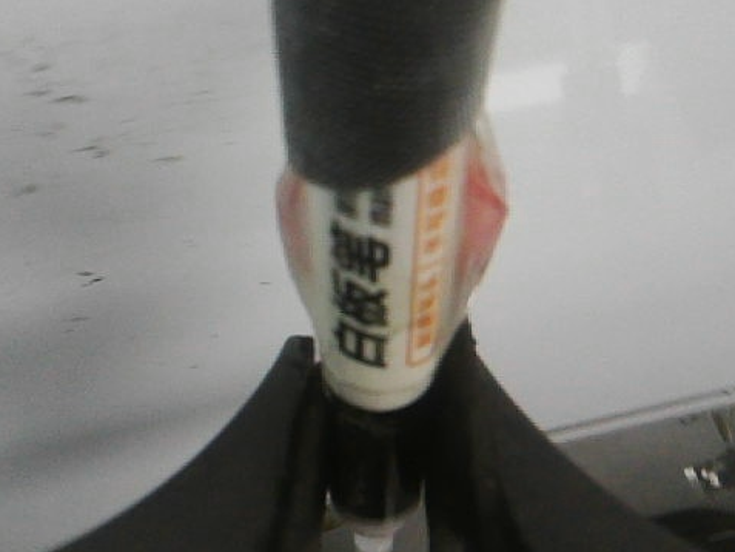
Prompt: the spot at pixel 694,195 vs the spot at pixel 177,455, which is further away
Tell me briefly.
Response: Farther: the spot at pixel 177,455

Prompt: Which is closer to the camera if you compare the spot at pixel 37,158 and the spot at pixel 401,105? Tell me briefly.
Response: The spot at pixel 401,105, it seems.

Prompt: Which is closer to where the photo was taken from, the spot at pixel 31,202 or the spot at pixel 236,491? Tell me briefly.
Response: The spot at pixel 236,491 is closer.

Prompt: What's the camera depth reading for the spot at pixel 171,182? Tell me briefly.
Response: Close to 21.5 centimeters.

